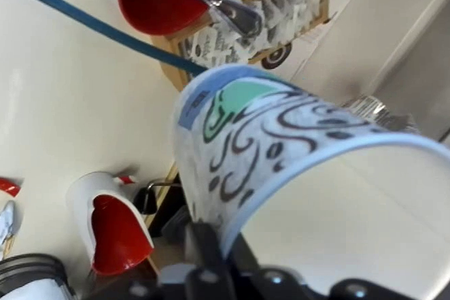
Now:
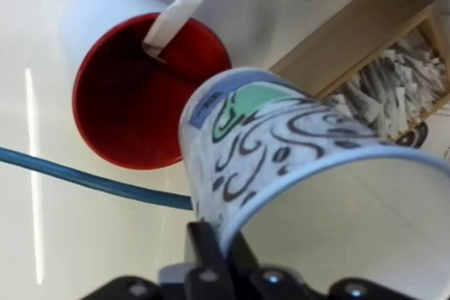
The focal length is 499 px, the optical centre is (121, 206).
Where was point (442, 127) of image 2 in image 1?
[300, 48]
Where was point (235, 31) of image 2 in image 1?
out of view
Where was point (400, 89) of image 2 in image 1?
[296, 6]
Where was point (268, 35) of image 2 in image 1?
out of view
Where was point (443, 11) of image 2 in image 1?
out of view
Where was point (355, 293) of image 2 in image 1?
on the gripper
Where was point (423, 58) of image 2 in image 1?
out of view
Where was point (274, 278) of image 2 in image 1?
on the gripper
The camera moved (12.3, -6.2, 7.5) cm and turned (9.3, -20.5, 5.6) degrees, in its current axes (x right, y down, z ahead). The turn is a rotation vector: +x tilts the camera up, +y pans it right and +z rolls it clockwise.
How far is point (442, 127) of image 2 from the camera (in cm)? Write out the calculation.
Match in image 1: (300, 48)
Lens distortion: small
Corrected for the turn = (300, 48) rotated by (-9.3, 20.5, -5.6) degrees = (511, 81)
Shift in x = 511 − 442 = 69 px
Pixels from centre = 511 − 121 = 390 px
Depth = (focal length × move right − pixels from centre × move ahead) / shift = (499 × 12.3 − 390 × 7.5) / 69 = (6137.7 − 2925) / 69 = 3212.7 / 69 = 46.6 cm
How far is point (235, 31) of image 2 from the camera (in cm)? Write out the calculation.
Match in image 1: out of view, so can't triangulate
Estimated depth ≈ 37.8 cm
